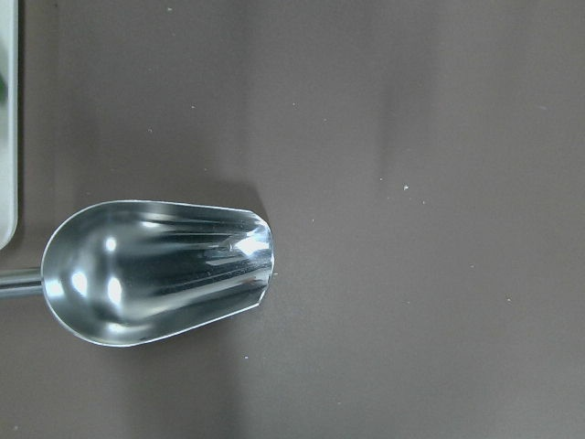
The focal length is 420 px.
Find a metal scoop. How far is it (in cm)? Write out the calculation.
Position in the image: (155, 273)
Edge pixels: (137, 200), (137, 345)
Span in the image = 345 − 200 = 145 px
Actual span ≈ 9.8 cm
Depth = focal length × actual span / span in the image = 420 × 9.8 / 145 = 28.4 cm
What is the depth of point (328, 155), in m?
0.300
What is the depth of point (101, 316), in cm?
28.5
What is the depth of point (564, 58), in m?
0.291
